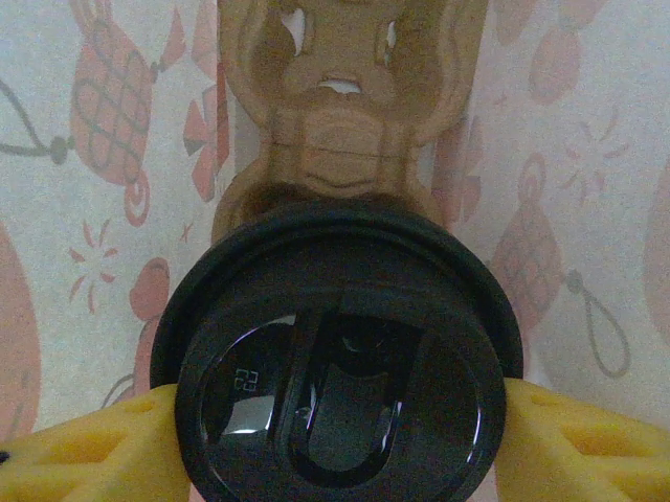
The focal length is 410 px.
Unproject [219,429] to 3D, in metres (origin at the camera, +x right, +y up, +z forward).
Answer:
(-0.023, -0.035, 0.081)

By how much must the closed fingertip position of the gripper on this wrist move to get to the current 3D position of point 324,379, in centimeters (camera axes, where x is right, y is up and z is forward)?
(-0.3, 1.1, -1.4)

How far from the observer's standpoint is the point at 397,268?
80 mm

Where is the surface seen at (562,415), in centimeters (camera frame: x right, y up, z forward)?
(4.1, -3.0, 7.3)

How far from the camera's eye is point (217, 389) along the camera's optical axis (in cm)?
7.9

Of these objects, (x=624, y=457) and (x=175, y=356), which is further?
(x=175, y=356)

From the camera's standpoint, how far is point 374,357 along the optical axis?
0.079m

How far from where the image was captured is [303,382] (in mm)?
79

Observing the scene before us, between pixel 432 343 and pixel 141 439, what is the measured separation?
0.178ft

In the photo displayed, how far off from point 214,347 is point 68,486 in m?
0.028

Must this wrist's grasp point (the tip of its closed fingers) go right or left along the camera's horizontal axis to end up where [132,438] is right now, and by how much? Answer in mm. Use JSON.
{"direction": "left", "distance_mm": 35}

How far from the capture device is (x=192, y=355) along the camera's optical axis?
0.076 m

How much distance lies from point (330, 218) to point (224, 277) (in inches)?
1.03

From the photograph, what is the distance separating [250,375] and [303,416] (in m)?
0.013

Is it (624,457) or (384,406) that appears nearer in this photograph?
(624,457)

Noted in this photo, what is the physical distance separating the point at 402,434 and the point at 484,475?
0.067ft

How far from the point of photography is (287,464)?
0.273 ft

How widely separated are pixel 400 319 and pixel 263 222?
0.035m

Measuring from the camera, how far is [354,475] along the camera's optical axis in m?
0.085

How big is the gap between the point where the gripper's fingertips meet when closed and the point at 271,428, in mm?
18

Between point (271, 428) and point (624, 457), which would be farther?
point (271, 428)

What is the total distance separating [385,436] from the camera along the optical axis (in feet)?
0.272

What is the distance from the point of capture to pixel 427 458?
0.278 feet

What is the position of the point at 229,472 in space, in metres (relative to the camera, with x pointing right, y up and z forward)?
(-0.022, -0.045, 0.083)
